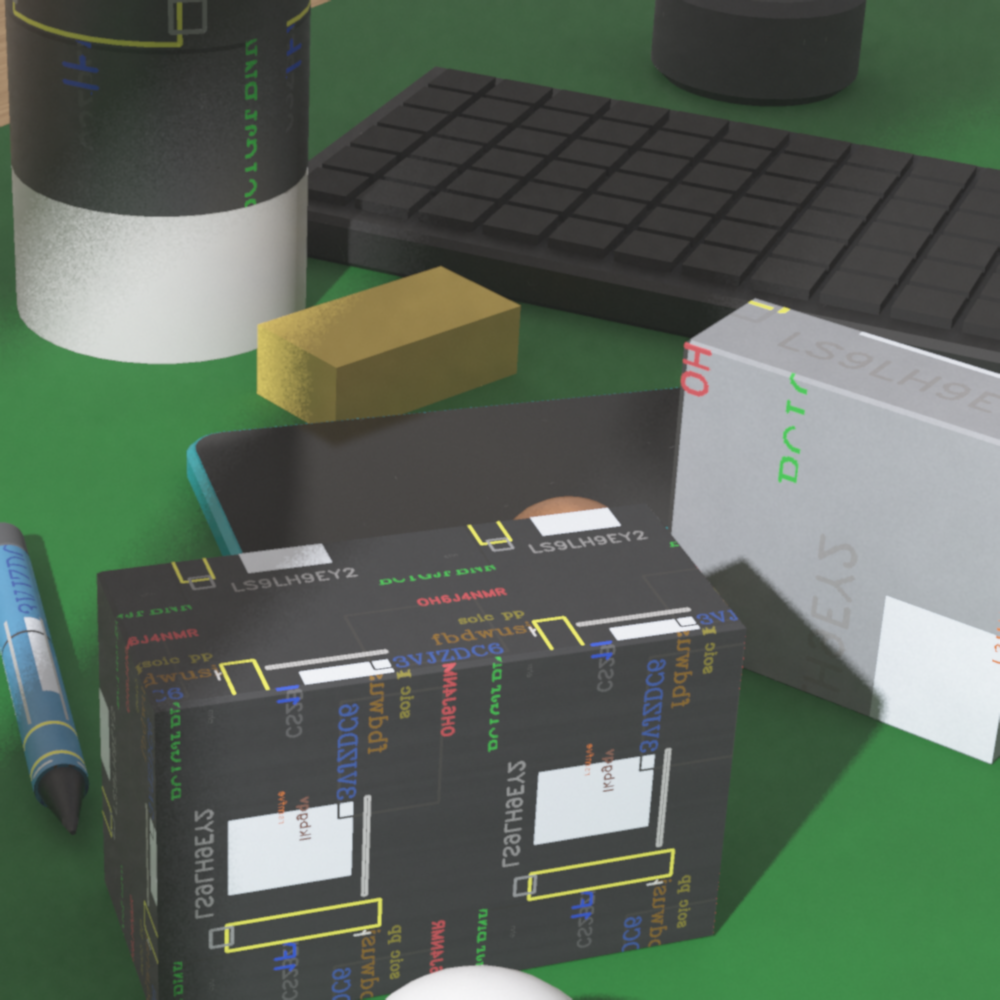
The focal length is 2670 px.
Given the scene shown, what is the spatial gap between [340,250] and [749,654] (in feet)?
0.731

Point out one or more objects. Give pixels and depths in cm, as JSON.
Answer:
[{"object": "box", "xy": [414, 755], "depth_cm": 43.8}, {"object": "pen", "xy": [38, 687], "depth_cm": 52.3}]

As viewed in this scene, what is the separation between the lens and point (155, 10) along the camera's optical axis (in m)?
0.632

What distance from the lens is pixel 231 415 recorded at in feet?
2.141

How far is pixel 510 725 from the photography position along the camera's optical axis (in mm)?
442

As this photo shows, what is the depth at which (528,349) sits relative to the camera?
2.277ft

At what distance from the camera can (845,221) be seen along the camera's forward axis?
2.419ft

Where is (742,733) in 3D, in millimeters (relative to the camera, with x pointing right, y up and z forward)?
(49, -47, 540)

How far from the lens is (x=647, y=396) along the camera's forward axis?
0.655m

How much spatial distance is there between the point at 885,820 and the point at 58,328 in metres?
0.270

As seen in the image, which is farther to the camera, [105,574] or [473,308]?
[473,308]

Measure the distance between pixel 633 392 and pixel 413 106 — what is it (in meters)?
0.182

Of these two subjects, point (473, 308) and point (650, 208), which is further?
point (650, 208)

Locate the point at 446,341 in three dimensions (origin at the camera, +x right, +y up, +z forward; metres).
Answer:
(-0.013, 0.039, 0.658)

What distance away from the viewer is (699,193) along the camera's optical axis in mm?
750

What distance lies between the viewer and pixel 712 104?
0.864 metres

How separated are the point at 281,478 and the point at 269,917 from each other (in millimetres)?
180

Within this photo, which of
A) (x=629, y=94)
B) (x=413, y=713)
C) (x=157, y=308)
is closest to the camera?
(x=413, y=713)
